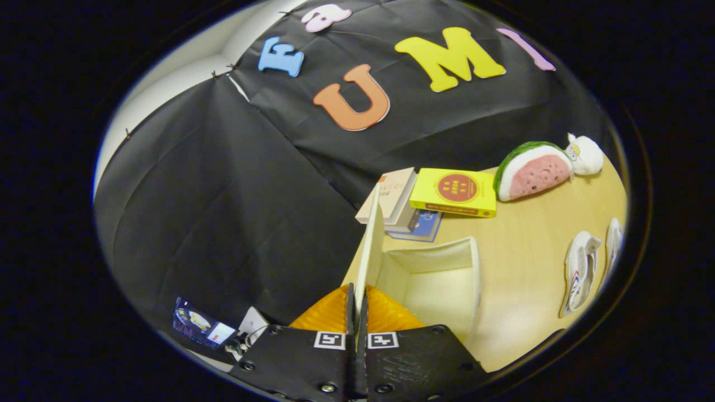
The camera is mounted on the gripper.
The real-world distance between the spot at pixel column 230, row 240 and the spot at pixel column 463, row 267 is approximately 88.4 cm.
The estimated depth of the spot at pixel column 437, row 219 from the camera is 54.0 cm.
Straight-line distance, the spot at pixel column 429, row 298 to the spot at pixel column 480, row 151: 67.7 cm.
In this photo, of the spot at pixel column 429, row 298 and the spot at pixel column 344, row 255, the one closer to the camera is the spot at pixel column 429, row 298.
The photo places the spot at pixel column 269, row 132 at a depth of 80.0 cm.
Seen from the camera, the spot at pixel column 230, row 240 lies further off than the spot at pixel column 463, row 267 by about 25.9 cm.
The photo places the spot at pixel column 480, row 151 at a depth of 61.7 cm.
